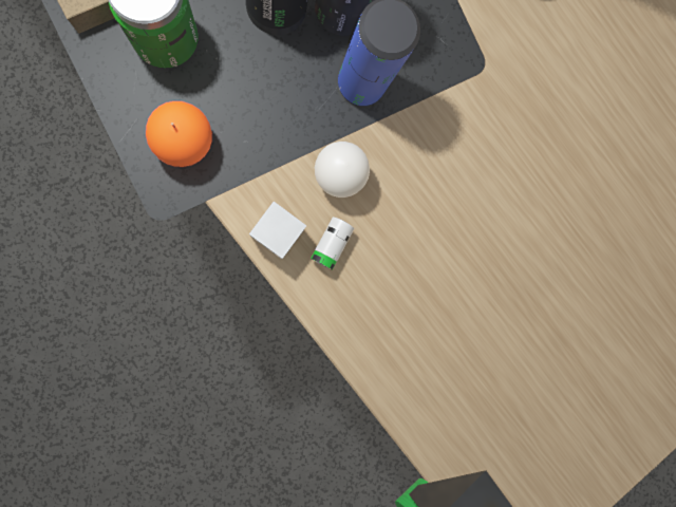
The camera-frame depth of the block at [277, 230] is 507 mm.
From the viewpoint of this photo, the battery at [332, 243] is 529 mm away.
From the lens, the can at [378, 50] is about 429 mm away.
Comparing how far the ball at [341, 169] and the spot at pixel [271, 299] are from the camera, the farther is the spot at pixel [271, 299].
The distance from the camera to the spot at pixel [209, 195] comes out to 538 mm.
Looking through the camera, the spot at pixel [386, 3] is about 430 mm away.
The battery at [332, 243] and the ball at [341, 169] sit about 77 mm from each other.
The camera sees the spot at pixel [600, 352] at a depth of 595 mm.
